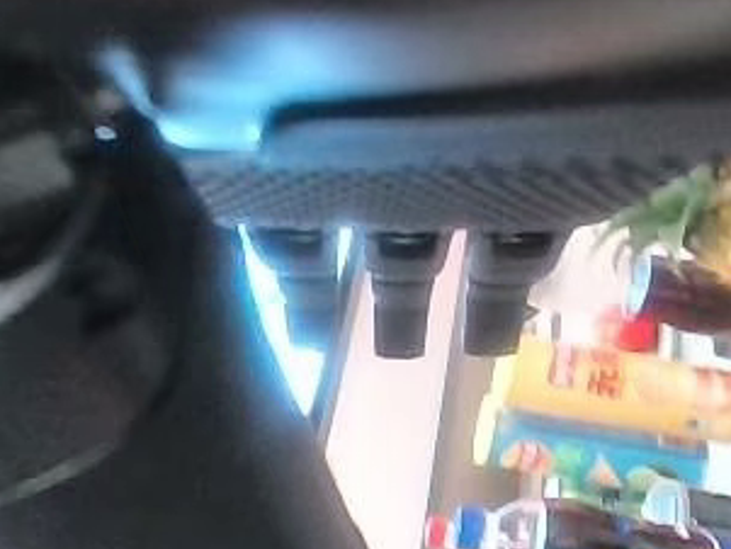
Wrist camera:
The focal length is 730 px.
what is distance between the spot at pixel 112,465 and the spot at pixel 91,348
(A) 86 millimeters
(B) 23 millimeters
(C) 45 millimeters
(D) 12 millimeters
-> D
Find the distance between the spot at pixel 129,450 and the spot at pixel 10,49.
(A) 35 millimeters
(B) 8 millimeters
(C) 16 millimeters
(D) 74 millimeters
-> A
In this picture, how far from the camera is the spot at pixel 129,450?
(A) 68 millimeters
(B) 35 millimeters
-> A
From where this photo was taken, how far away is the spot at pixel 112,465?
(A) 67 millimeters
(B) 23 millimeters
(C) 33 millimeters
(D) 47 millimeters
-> A
